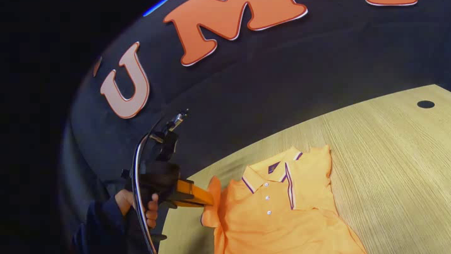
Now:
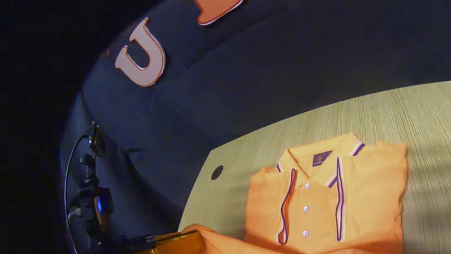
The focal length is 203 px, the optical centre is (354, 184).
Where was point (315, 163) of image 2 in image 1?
[270, 171]
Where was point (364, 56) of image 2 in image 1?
[297, 93]
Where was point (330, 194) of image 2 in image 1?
[283, 185]
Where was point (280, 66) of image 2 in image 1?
[238, 104]
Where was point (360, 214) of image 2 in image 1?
[304, 189]
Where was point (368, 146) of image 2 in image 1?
[305, 153]
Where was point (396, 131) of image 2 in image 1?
[323, 141]
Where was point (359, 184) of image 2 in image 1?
[302, 174]
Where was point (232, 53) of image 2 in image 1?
[204, 94]
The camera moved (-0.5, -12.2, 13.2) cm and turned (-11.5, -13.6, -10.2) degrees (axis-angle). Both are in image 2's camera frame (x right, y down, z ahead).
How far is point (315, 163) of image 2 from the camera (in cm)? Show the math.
Match in image 1: (270, 171)
Lens distortion: too large to triangulate
Estimated depth ≈ 37.3 cm
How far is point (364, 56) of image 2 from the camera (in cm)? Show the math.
Match in image 1: (297, 93)
Lens distortion: too large to triangulate
Estimated depth ≈ 34.5 cm
